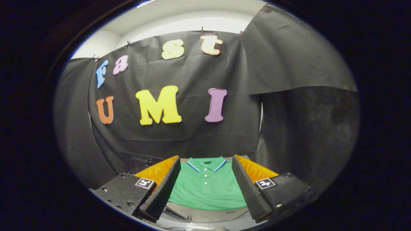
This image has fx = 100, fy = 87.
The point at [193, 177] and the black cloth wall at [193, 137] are 52 cm apart.
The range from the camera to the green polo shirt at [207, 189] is 25 cm.
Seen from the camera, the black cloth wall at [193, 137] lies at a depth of 82 cm.
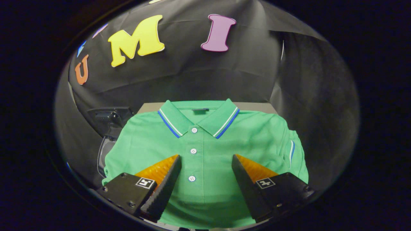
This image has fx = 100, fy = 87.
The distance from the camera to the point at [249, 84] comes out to 55 cm.
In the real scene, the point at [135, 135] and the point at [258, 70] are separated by 63 cm, point to point.
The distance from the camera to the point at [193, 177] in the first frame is 31 cm.
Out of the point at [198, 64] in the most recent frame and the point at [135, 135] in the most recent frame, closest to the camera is the point at [135, 135] in the most recent frame.
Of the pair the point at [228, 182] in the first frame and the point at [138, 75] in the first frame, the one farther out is the point at [138, 75] in the first frame.
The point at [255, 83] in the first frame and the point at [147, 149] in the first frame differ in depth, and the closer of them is the point at [255, 83] in the first frame.
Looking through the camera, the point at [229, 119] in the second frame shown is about 19 cm away.
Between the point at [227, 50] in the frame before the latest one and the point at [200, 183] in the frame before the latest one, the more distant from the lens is the point at [227, 50] in the frame before the latest one.
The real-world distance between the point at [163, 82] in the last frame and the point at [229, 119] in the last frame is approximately 53 cm.
